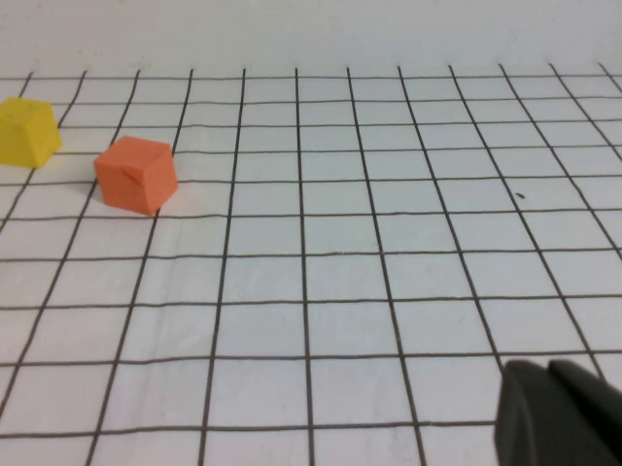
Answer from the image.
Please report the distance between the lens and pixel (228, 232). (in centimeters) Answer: 32.2 cm
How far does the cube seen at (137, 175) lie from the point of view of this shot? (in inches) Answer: 12.5 in
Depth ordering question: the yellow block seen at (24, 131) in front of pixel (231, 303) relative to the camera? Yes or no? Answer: No
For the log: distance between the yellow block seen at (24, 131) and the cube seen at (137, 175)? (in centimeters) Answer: 8.5 cm
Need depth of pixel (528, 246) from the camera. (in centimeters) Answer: 32.0 cm
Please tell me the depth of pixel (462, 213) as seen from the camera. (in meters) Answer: 0.338 m
